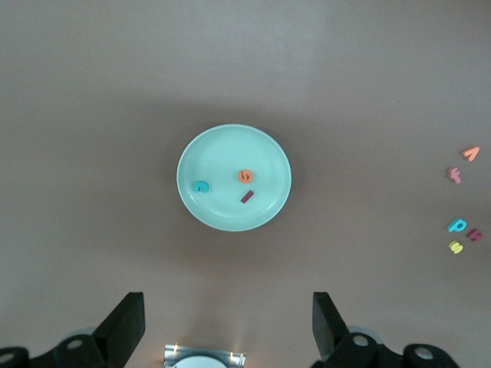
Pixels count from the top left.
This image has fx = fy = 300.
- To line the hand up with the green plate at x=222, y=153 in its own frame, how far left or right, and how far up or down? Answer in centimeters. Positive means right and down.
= -3.4, -8.9
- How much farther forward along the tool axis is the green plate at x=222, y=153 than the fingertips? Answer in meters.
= 0.363
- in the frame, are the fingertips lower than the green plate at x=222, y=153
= yes
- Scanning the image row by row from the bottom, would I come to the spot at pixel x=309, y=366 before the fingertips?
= yes
